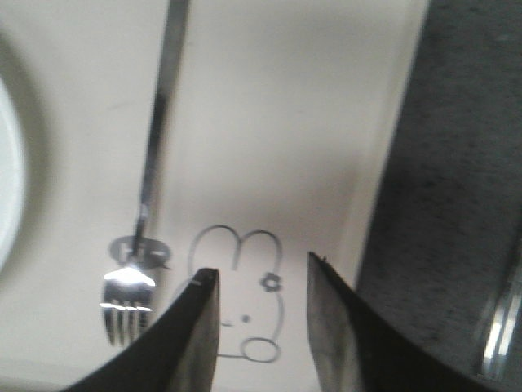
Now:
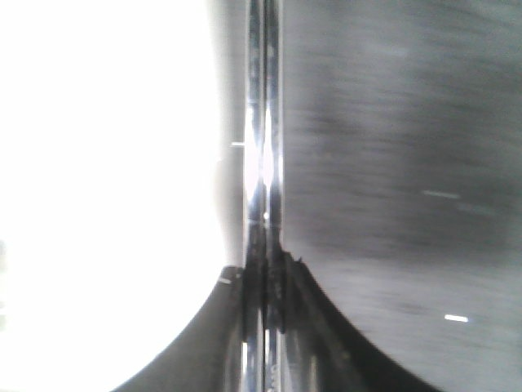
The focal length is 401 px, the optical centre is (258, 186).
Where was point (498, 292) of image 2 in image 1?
out of view
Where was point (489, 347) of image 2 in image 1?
out of view
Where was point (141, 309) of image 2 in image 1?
[269, 322]
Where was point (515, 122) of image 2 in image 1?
out of view
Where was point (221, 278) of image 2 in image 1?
on the gripper
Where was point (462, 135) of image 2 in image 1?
[518, 192]
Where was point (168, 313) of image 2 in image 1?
[292, 325]
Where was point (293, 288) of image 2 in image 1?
on the gripper
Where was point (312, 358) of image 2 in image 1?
on the gripper
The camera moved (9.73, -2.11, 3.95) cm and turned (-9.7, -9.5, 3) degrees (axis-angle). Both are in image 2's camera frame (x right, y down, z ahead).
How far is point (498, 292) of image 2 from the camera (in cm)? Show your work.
Match in image 1: out of view, so can't triangulate
Depth by eye ≈ 16.3 cm
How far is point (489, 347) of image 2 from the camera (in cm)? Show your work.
Match in image 1: out of view, so can't triangulate
Depth by eye ≈ 16.9 cm
